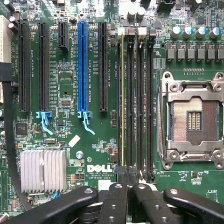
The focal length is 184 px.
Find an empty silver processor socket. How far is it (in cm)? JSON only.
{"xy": [194, 120], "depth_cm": 19.2}
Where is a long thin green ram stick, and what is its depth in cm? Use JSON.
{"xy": [121, 100], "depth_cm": 18.8}
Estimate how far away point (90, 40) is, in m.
0.193
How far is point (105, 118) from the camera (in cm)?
19.4
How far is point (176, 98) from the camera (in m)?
0.187
